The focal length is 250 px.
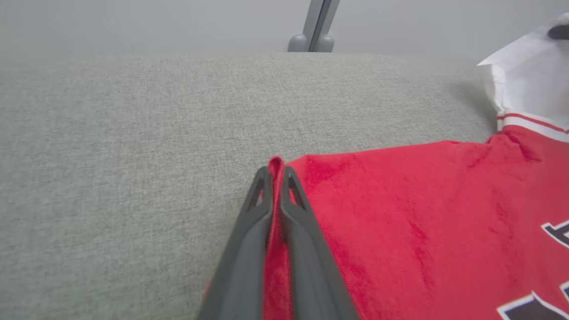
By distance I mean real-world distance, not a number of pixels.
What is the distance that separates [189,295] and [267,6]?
49.4 cm

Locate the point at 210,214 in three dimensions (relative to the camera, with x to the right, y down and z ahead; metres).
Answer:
(-0.038, 0.028, 0.125)

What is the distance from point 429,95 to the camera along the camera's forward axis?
0.231 metres

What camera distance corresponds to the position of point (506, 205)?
0.158 meters

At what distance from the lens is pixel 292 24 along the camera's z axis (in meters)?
0.495

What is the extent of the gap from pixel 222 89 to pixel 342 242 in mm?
139

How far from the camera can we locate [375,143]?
6.88 inches

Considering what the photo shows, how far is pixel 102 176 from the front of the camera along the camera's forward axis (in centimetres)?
12.7

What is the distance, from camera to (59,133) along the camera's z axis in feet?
0.459

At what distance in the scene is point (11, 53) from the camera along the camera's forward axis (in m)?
0.397

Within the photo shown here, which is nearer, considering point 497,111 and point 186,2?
point 497,111

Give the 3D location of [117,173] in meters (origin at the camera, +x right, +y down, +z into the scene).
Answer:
(-0.091, 0.008, 0.130)

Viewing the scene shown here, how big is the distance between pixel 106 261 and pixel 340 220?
114 mm

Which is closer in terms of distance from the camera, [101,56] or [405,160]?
[405,160]

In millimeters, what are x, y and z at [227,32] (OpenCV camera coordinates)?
(-113, -251, 474)

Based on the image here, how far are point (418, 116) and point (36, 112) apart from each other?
278 mm

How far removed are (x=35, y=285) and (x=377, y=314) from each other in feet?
0.480

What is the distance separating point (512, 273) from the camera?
0.130 m

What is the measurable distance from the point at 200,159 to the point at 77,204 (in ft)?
0.208

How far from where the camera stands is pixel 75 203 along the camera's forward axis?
11.7 centimetres

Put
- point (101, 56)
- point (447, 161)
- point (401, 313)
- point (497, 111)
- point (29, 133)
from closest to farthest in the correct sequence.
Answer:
point (401, 313)
point (29, 133)
point (447, 161)
point (101, 56)
point (497, 111)

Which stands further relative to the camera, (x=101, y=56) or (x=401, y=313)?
(x=101, y=56)

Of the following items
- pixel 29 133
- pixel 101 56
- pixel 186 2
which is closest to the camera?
pixel 29 133
